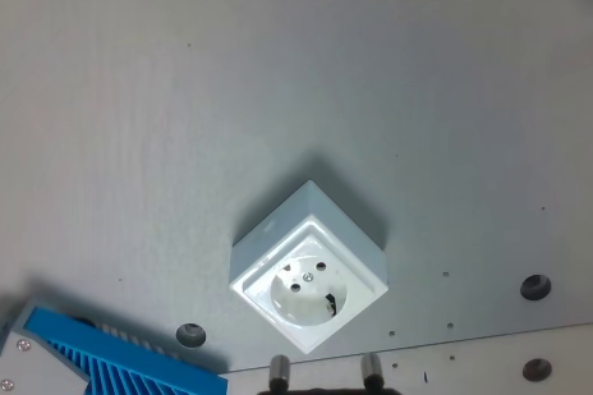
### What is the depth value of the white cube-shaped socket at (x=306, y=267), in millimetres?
roughly 414 millimetres

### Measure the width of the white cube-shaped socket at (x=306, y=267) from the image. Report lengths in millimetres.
roughly 73 millimetres

